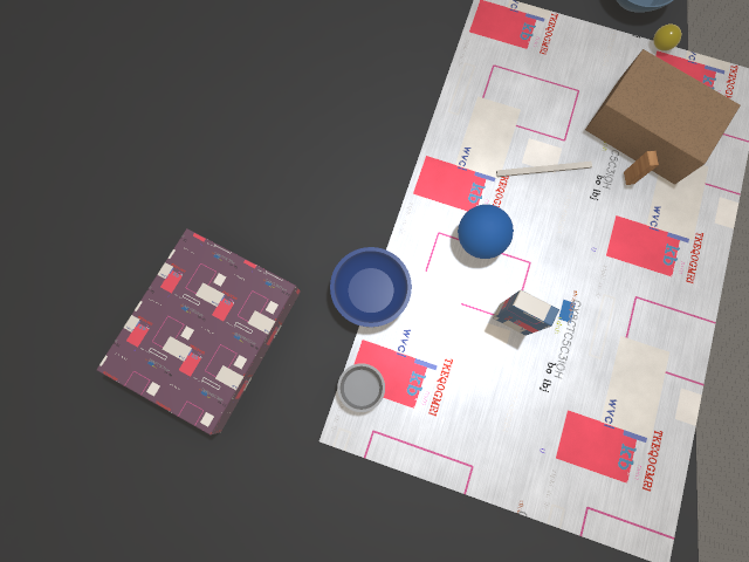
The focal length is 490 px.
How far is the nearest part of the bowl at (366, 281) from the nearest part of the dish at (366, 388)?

approximately 1.6 inches

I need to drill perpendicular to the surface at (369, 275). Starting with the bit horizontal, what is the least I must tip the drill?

approximately 90°

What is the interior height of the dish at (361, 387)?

approximately 0.7 inches

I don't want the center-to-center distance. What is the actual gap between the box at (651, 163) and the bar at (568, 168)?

approximately 1.6 inches

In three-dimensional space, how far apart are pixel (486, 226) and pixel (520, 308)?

approximately 4.1 inches

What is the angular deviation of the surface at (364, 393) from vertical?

approximately 90°

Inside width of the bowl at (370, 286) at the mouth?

approximately 3.4 inches

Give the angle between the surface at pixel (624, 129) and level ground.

approximately 90°

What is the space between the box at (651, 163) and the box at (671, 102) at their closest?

approximately 0.6 inches

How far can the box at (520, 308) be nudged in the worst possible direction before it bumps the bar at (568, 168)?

approximately 6.5 inches

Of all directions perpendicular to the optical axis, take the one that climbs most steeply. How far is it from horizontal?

approximately 13°

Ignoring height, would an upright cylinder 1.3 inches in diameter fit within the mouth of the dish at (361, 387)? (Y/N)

Y

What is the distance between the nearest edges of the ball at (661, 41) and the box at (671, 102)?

approximately 2.4 inches

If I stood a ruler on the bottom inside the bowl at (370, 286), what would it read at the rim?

approximately 0.9 inches

